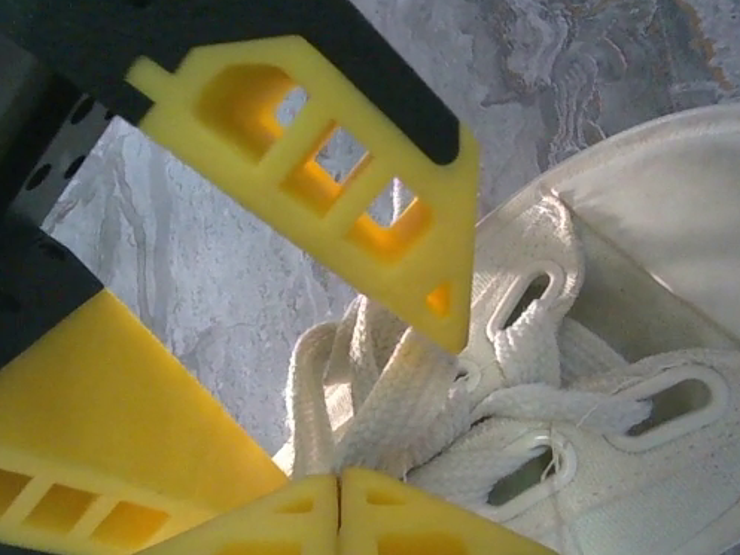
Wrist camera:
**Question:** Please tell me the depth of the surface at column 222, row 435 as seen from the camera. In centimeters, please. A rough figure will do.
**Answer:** ~12 cm.

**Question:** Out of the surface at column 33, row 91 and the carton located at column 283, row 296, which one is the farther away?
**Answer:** I can't find the carton in this picture.

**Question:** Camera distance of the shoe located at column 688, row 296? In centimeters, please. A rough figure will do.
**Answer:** ~12 cm.

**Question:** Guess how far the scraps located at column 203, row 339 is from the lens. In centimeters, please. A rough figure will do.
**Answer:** I don't see the scraps anywhere in the frame.

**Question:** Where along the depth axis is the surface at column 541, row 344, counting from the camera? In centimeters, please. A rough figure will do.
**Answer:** ~13 cm.

